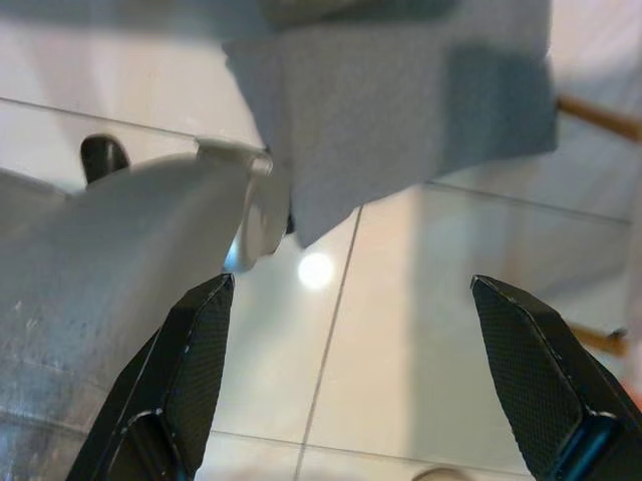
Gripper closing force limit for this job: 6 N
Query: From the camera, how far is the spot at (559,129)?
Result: Approx. 0.619 m.
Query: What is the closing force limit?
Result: The closing force limit is 6 N.
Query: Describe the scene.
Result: The view looks down at a pale, shiny tiled floor with a bright light reflected in it. A grey cloth-like item is at the top, a smooth grey curved object is on the left, and brown rod-like pieces are at the right. Two black gripper fingers reach in from the bottom corners.
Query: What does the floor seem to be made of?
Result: It seems to be made of glossy ceramic or stone-like tiles.
